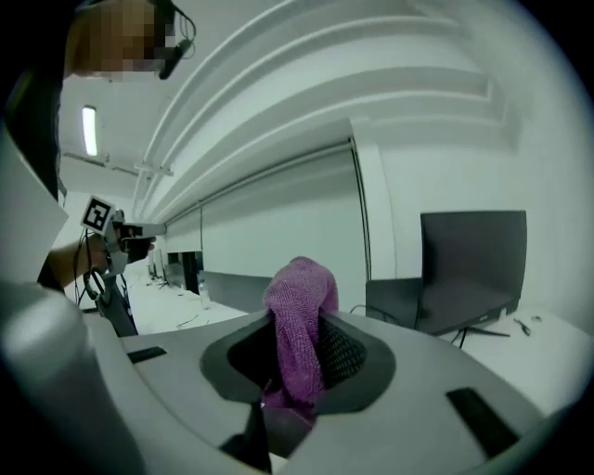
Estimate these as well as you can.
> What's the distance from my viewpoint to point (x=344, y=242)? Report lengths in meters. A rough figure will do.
0.81 m.
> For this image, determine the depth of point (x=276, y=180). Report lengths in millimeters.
1032 mm.
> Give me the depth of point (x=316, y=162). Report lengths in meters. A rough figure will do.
0.89 m.
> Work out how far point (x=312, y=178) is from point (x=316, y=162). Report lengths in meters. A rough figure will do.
0.12 m.
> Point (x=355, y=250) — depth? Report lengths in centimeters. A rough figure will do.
78 cm.
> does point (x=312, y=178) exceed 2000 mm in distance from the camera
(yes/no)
No.
